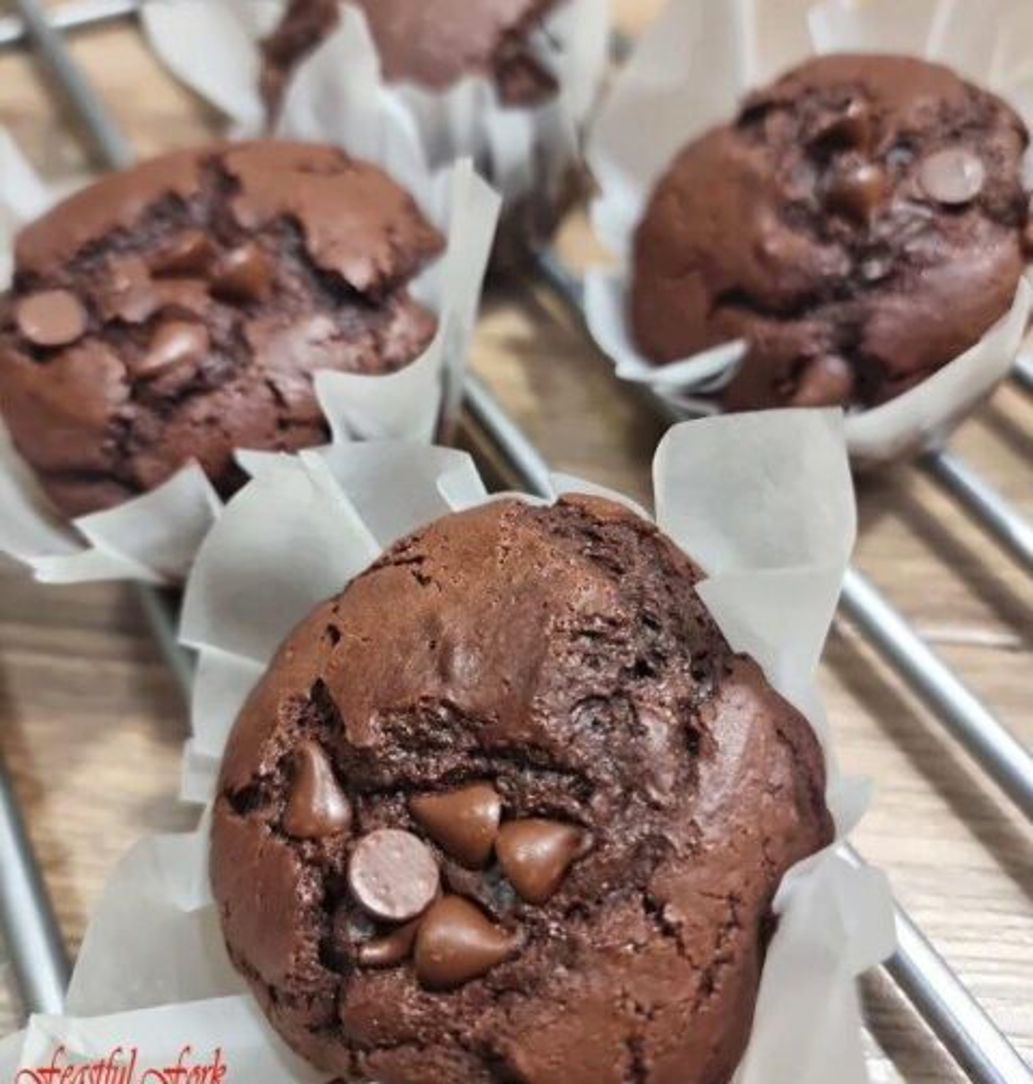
how far away is the point at 666,659 from the camera in this shot
No need to be exact. Tell me briefly. 24 cm from the camera.
Give me the depth of the chocolate chip at 459,945. No need to be exact. Tell me briefly. Approximately 22 cm.
How far is it from the point at 416,687 over to the point at 666,659? No need to be exact. Tell me briefly. Somewhere around 3 cm.
What distance separates the point at 435,807 from the camera? No need to be exact. Tell me briefly. Depth: 23 cm.
distance the chocolate chip at 459,945 and the point at 291,685
No need to be exact. Tell me briefly. Straight line: 4 cm.
What depth does the camera see the point at 291,685 at? No need to be exact. Tell me briefly. Close to 25 cm.
How far does the point at 416,687 lie from the point of view of this shot? No need to be exact. Tell me briefly. It's about 23 cm away.
